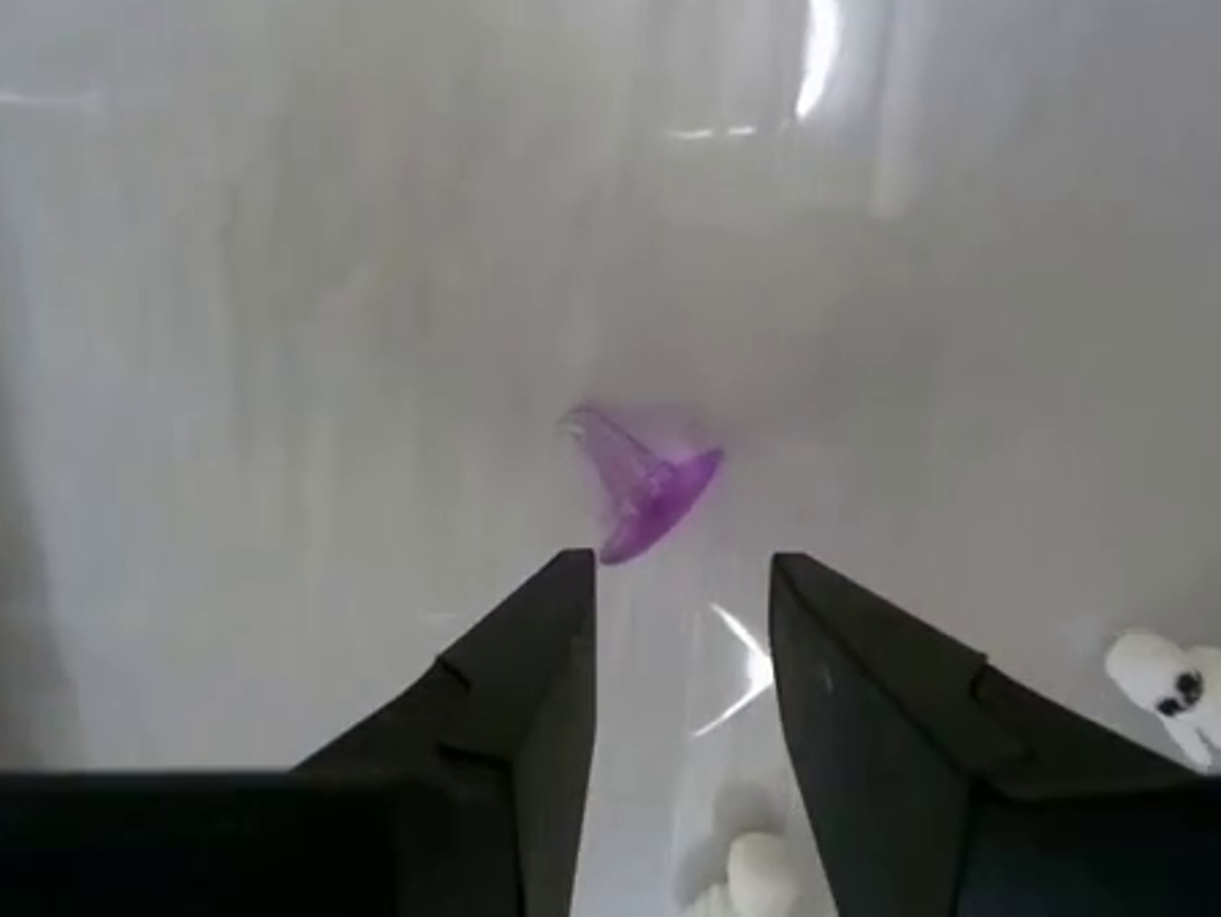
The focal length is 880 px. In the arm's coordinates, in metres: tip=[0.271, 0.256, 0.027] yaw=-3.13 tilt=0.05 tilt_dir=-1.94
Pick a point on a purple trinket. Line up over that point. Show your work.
Purple trinket: pixel (647, 484)
Going straight down, the gripper lands at: (670, 503)
Error right in the picture ≈ -0.003 m
Error up in the picture ≈ 0.003 m
Picture right, in the arm's axes = (cos(yaw), sin(yaw)) = (cos(-3.13), sin(-3.13)) = (-1.000, -0.012)
Picture up, in the arm's axes = (-sin(yaw), cos(yaw)) = (0.012, -1.000)
Move = error right × picture right + error up × picture up = -0.003 × (-1.000, -0.012) + 0.003 × (0.012, -1.000) = (0.003, -0.003) m
Goal = tip + move = (0.271, 0.256) + (0.003, -0.003) = (0.274, 0.253) m
Distance to move = √(0.003² + (-0.003)²) = 0.004 m
Already lined up (within 0.02 m)? 0.004 < 0.02, so yes
